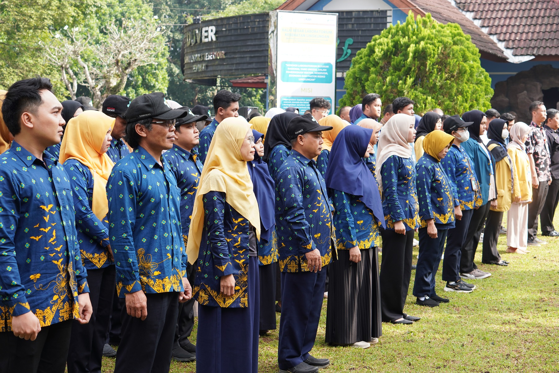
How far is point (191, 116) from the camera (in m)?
7.625
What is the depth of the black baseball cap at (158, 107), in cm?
548.0
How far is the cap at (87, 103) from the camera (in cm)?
1020.0
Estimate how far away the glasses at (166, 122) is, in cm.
546.0
